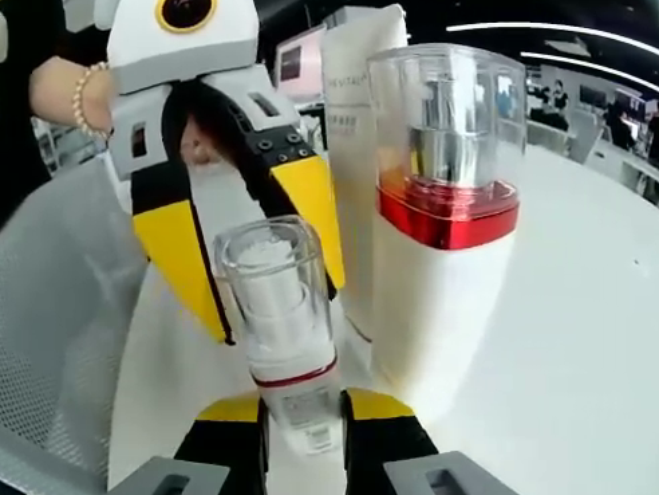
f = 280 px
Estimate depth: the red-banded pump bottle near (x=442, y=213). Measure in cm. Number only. 6.6
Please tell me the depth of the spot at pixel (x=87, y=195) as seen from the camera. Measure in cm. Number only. 29.6
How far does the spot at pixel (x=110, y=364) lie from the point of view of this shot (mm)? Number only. 198
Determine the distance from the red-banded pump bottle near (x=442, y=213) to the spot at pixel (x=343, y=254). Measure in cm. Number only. 8.3
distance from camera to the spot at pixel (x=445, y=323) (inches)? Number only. 3.1
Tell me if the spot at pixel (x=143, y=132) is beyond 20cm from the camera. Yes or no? No
